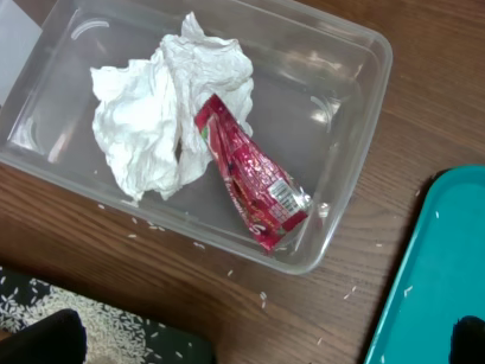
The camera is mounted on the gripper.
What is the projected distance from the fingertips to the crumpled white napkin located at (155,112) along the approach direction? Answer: 27.6 centimetres
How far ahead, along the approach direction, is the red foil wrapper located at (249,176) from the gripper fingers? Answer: 24.1 centimetres
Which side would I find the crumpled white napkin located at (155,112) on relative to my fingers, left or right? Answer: left
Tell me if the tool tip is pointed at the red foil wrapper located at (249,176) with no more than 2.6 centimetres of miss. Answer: no
